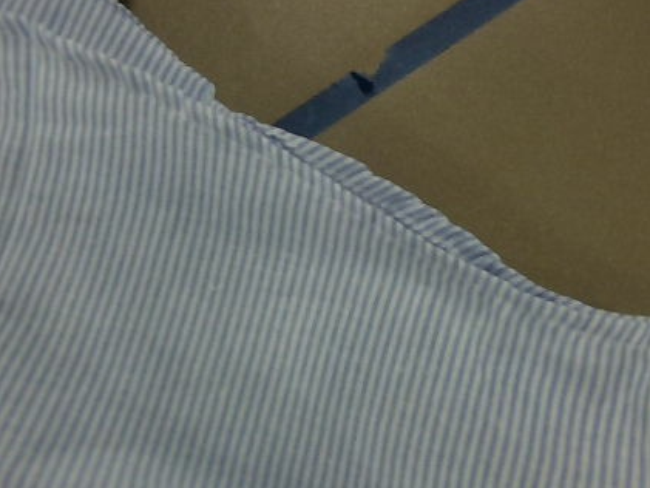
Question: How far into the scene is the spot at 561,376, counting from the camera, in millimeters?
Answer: 161 millimeters.

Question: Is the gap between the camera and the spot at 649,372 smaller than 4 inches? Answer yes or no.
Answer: No.

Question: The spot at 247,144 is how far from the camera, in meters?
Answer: 0.180 meters.

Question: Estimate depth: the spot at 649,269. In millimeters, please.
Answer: 174 millimeters.

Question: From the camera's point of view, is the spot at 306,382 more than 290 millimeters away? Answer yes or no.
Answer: No.

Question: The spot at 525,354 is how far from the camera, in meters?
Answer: 0.164 meters.

